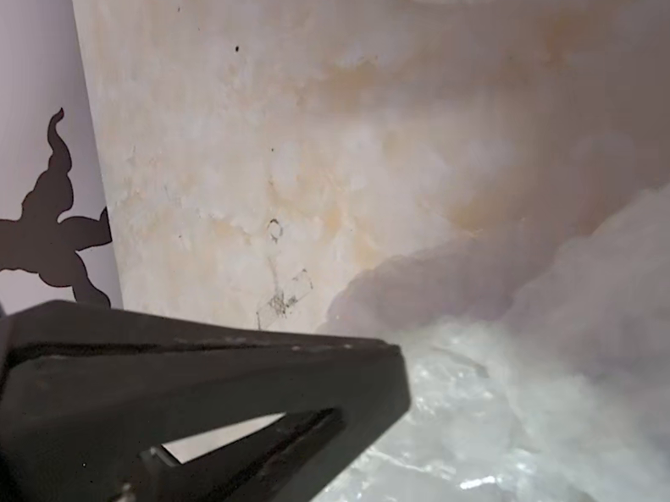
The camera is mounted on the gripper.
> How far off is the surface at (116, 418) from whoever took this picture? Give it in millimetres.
Its depth is about 94 millimetres.
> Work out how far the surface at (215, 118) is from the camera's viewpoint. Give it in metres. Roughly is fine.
Approximately 0.37 metres.
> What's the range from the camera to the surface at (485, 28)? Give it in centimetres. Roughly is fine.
Approximately 22 centimetres.
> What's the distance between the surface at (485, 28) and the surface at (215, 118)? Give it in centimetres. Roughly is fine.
About 20 centimetres apart.
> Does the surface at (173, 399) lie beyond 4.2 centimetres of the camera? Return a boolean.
True
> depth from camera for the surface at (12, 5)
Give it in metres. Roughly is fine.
The depth is 0.53 metres.
